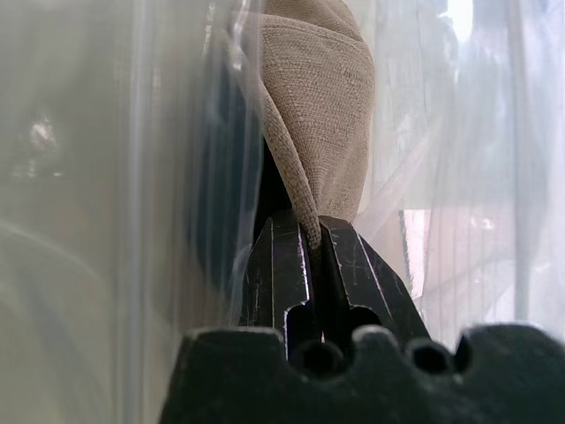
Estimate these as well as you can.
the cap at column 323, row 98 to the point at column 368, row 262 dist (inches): 2.3
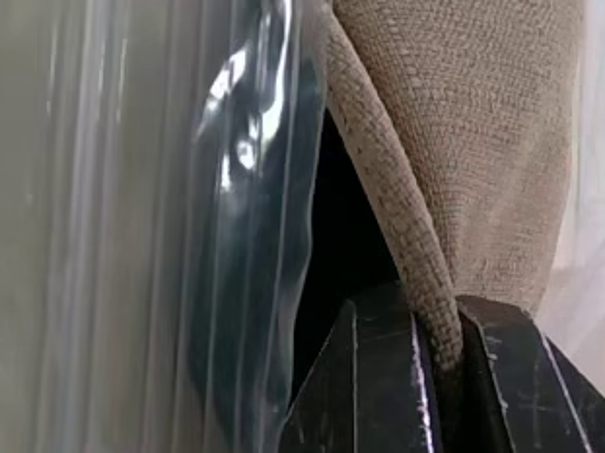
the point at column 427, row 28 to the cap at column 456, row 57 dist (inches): 0.2
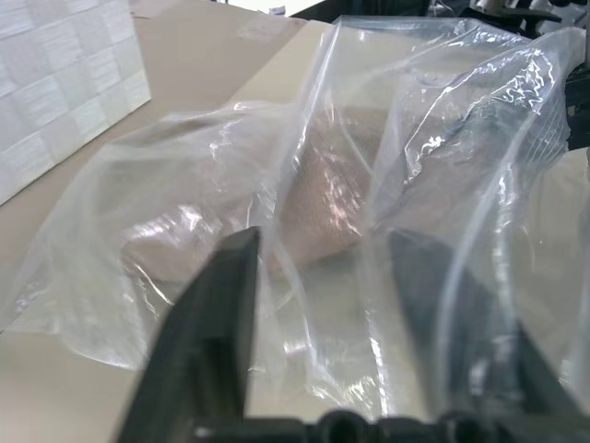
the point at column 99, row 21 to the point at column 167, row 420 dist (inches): 9.1
